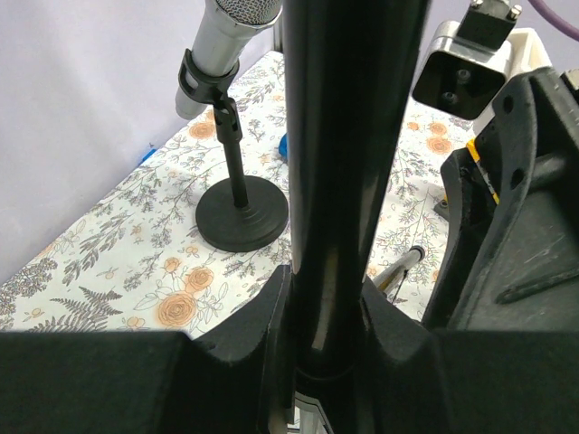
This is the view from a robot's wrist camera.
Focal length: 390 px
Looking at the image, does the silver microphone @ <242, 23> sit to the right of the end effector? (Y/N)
N
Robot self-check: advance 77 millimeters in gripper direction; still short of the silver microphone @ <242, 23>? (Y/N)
Y
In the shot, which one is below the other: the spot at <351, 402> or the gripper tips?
The spot at <351, 402> appears below the gripper tips in the shot.
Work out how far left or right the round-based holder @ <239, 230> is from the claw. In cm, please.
Maybe 10.4 centimeters left.
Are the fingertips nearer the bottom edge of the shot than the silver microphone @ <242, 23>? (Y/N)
Y.
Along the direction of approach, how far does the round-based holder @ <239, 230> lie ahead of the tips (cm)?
That'd be 20.1 centimeters.
